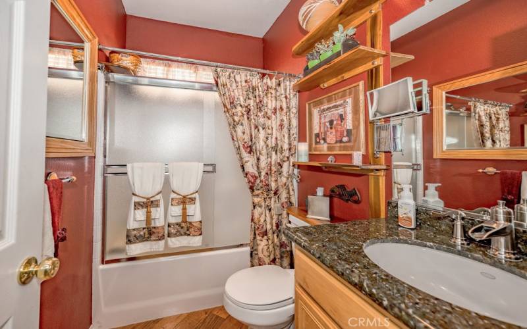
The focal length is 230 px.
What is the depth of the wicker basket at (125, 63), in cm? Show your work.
Edge pixels: (109, 52), (139, 67)
True size: about 26.1 cm
Size in the image = sqrt((139 - 109)^2 + (67 - 52)^2) = 34 px
Depth = focal length * true size / size in the image = 230 * 26.1 / 34 = 176.6 cm
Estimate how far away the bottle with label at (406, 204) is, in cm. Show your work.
Edge pixels: (406, 184), (406, 228)
True size: about 19.0 cm
Size in the image = 228 - 184 = 44 px
Depth = focal length * true size / size in the image = 230 * 19.0 / 44 = 99.3 cm
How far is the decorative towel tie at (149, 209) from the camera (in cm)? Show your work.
Edge pixels: (147, 196), (147, 226)
True size: about 22.4 cm
Size in the image = 226 - 196 = 30 px
Depth = focal length * true size / size in the image = 230 * 22.4 / 30 = 171.7 cm
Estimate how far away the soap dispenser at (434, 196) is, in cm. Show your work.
Edge pixels: (433, 183), (433, 208)
True size: about 10.5 cm
Size in the image = 208 - 183 = 25 px
Depth = focal length * true size / size in the image = 230 * 10.5 / 25 = 96.6 cm
